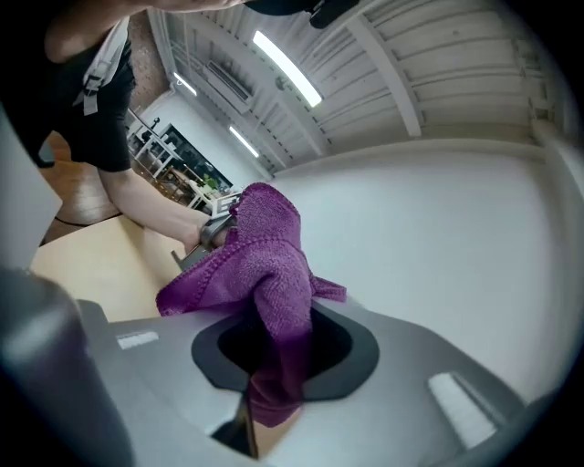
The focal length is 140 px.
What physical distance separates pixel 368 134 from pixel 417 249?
1806 millimetres

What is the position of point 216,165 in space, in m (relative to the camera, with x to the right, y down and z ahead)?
(-2.030, -1.738, 3.324)

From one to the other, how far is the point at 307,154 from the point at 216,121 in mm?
2736

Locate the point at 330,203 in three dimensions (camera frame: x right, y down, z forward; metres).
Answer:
(0.435, -0.283, 1.492)

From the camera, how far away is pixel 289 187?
2664mm

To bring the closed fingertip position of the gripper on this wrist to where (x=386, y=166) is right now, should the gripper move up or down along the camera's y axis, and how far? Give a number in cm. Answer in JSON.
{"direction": "up", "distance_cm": 71.5}

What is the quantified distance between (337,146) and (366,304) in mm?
2500

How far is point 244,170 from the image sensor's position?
3.698 m

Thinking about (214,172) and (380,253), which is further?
(214,172)

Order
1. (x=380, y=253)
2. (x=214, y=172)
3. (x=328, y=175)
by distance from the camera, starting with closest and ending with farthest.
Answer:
(x=380, y=253), (x=328, y=175), (x=214, y=172)

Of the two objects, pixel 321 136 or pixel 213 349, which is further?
pixel 321 136

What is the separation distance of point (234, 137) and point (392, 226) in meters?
4.277

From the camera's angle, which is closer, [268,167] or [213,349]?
[213,349]

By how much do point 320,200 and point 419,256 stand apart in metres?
1.228

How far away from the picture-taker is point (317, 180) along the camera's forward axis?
2.051 metres

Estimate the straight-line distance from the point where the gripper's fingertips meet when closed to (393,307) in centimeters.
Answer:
77.8

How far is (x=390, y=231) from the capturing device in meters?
0.842

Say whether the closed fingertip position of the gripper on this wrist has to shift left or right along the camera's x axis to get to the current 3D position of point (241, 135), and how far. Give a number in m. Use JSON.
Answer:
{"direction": "left", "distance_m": 1.346}

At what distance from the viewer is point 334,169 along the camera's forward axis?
6.263 ft

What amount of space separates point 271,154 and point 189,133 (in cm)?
237.2

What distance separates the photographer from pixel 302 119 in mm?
1997

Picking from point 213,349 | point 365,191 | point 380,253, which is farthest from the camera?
point 365,191

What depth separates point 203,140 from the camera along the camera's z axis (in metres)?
3.004

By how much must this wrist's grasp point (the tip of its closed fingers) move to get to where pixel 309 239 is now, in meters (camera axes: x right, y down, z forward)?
(0.190, 0.047, 1.267)

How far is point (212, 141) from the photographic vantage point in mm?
3116

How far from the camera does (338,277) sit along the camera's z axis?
35.30 inches

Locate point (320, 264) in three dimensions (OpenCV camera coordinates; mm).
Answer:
(237, 281, 1092)
